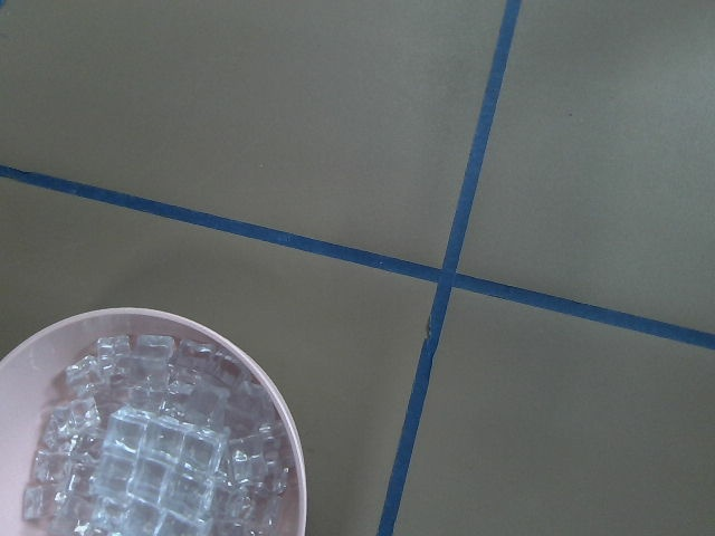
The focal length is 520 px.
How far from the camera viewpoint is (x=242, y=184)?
0.39 m

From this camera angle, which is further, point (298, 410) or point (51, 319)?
point (51, 319)

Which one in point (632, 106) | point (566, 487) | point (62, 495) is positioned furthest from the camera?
point (632, 106)

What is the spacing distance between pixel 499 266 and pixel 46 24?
0.41m

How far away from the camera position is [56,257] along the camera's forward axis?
0.39 m

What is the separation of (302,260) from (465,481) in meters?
0.19

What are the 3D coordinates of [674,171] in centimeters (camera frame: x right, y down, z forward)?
(22.0, -6.6, 35.9)

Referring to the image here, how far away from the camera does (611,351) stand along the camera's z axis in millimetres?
350

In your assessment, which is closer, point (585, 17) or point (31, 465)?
point (31, 465)

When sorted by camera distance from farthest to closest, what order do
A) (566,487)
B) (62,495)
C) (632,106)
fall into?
(632,106)
(566,487)
(62,495)

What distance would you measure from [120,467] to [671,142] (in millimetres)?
422

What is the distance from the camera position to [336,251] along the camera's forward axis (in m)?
0.37

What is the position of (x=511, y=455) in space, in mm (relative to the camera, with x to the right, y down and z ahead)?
(103, 127, 348)

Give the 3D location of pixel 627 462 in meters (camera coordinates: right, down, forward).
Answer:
(0.177, 0.130, 0.341)

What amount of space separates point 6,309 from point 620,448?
45.3cm

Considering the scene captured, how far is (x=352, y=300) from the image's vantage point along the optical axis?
369 millimetres

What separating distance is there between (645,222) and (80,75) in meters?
0.44

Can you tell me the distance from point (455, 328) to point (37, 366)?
265 millimetres

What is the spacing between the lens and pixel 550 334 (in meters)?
0.35

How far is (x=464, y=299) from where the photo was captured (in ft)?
1.19

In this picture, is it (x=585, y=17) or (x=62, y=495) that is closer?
(x=62, y=495)

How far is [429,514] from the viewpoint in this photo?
0.35 metres

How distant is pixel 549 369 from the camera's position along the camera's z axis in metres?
0.35
